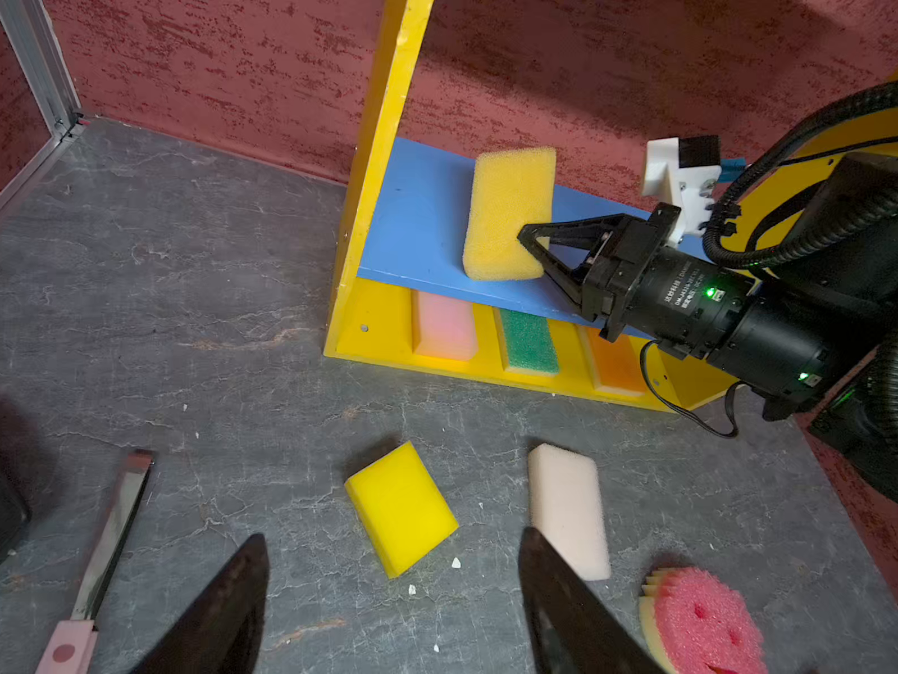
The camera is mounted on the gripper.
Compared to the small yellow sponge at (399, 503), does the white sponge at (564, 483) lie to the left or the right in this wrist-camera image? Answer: right
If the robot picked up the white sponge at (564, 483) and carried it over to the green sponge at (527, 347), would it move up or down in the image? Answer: up
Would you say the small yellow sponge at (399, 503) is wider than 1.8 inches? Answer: yes
